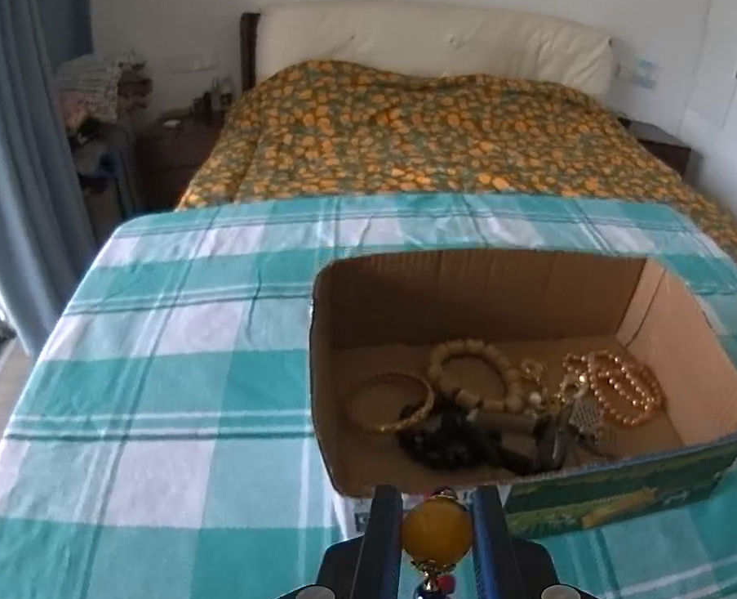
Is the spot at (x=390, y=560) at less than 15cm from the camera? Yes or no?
yes
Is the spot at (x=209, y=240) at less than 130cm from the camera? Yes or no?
yes
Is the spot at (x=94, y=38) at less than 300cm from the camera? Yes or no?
yes
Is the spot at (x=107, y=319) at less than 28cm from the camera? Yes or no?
no
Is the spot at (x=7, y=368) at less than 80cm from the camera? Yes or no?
no
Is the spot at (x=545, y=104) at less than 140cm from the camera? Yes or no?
no
